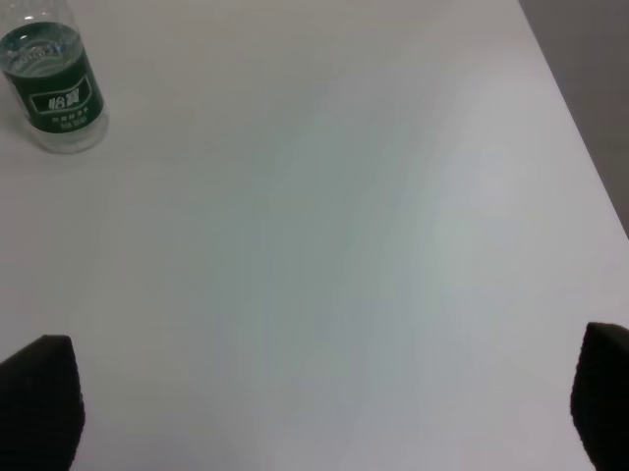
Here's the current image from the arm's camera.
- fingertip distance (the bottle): 36.8 cm
